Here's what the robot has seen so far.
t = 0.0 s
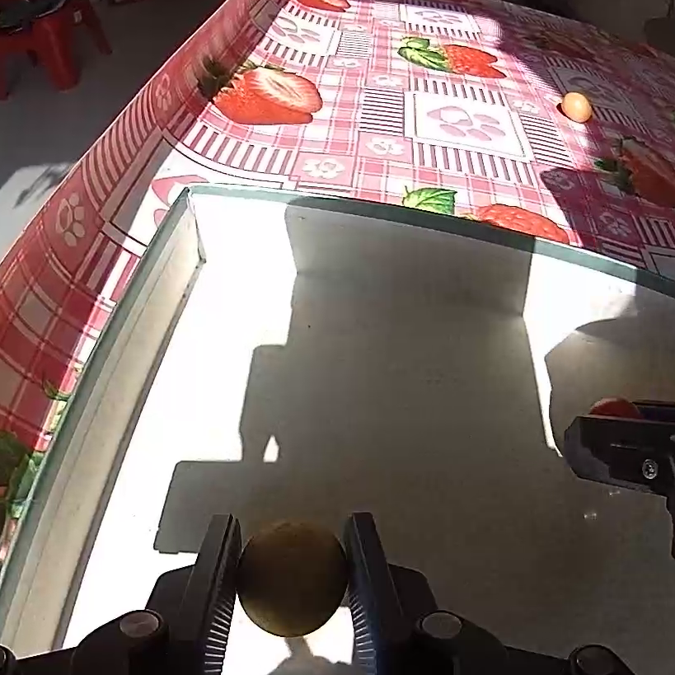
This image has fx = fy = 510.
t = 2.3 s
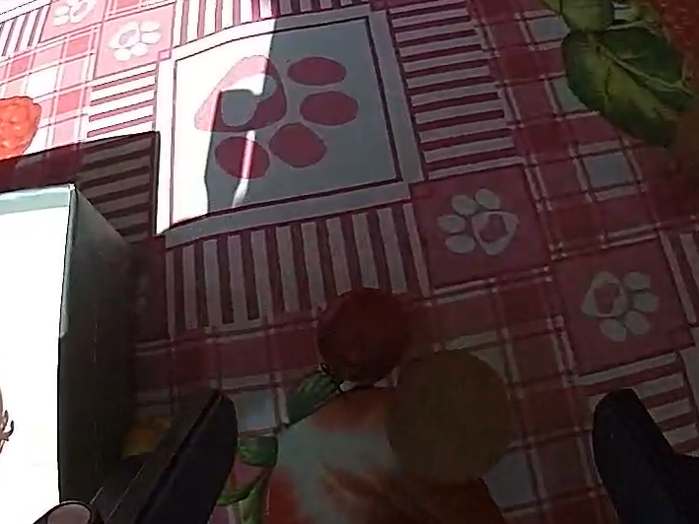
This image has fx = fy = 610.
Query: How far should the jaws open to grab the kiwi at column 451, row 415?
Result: 2.4 centimeters
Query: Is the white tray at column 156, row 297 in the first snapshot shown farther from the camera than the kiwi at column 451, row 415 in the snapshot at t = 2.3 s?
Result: Yes
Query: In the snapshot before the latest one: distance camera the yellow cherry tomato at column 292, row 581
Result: 10.5 centimeters
